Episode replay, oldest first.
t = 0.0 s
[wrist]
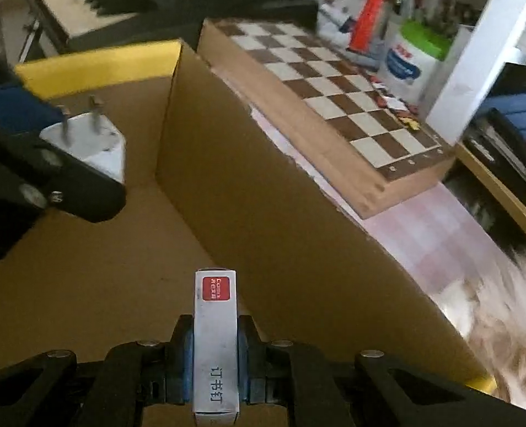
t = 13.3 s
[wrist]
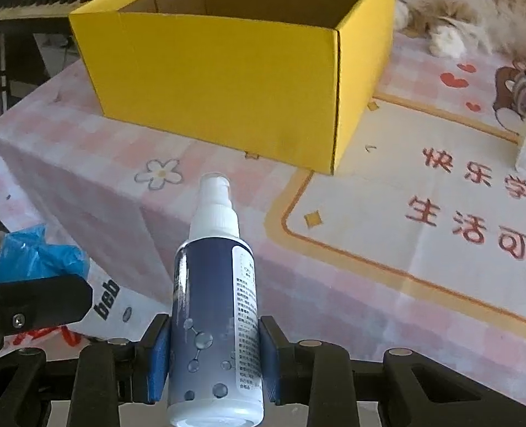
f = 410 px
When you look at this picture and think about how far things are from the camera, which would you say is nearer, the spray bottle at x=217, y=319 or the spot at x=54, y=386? The spot at x=54, y=386, it seems.
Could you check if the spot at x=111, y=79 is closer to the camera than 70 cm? yes
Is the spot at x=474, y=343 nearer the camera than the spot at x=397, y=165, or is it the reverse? It looks like the spot at x=474, y=343 is nearer.
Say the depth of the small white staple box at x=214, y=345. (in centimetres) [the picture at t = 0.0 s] About 11.8 cm from the camera.
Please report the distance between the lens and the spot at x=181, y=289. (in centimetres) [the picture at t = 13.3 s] I'd estimate 13.5 cm.
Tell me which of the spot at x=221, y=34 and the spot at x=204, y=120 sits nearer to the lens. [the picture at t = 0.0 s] The spot at x=204, y=120, it seems.
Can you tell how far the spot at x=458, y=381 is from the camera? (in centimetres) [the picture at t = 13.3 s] Roughly 7.3 cm.
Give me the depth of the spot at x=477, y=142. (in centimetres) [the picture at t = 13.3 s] 33.5 cm, roughly.
